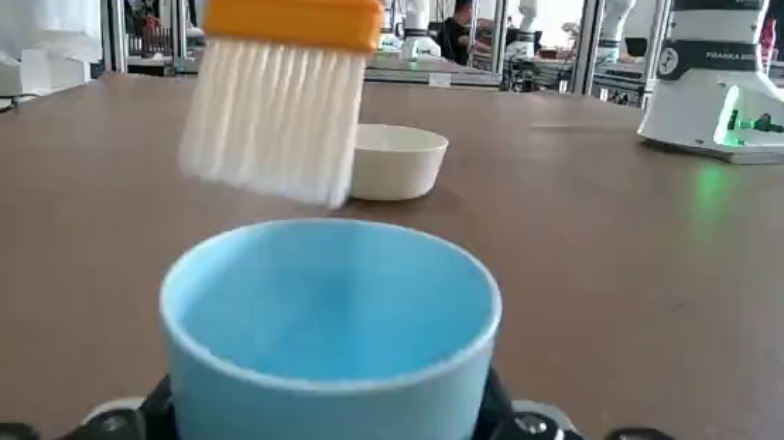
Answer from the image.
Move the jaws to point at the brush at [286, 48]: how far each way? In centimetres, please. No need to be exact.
Left by 2cm and up by 9cm.
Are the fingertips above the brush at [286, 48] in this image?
No.
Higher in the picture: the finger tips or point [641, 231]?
Point [641, 231].
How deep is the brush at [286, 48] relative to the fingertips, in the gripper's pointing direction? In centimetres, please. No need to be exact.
1cm.
